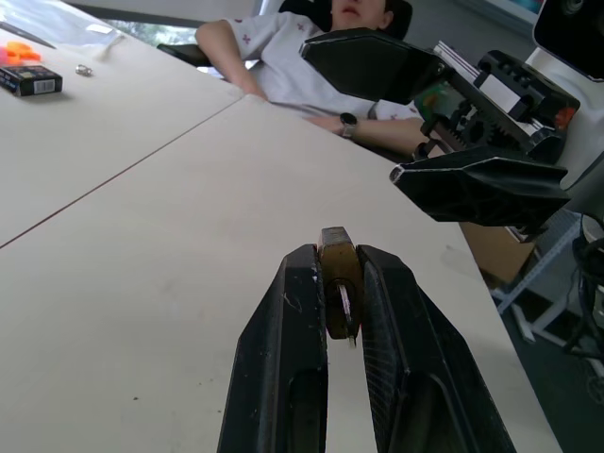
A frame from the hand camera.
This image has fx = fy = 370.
* **camera-to-pixel column 373, row 347 distance:** 75 millimetres.
* **pixel column 474, row 362 observed depth:** 65 millimetres.
* **range to pixel column 495, row 347:** 338 millimetres.
